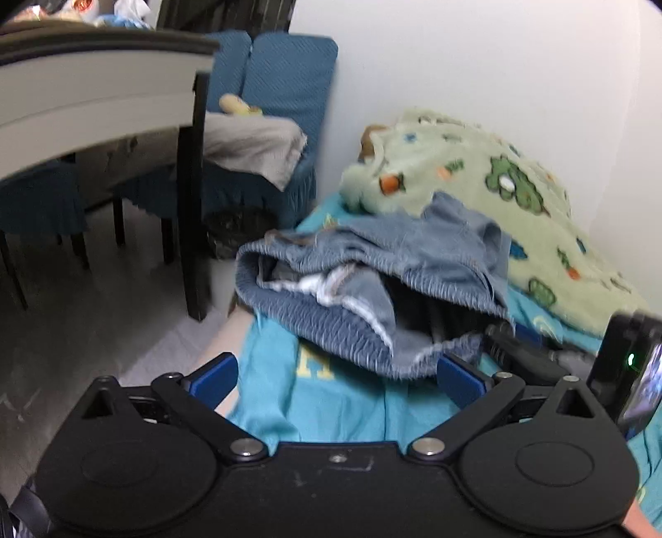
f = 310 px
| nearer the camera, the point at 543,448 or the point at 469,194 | the point at 543,448 |
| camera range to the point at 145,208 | 0.850 m |
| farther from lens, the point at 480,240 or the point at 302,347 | the point at 480,240 |
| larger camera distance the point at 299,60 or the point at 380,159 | the point at 299,60 |
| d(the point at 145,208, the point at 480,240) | 0.969 m |
